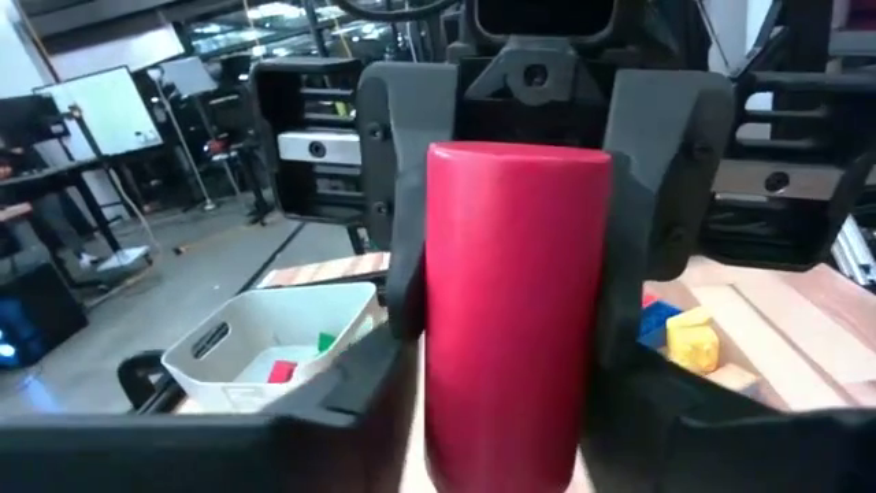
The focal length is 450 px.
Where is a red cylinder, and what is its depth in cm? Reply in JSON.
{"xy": [518, 308], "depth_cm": 7.0}
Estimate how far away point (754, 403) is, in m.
0.061
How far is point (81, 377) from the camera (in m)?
2.427
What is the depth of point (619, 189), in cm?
9.5
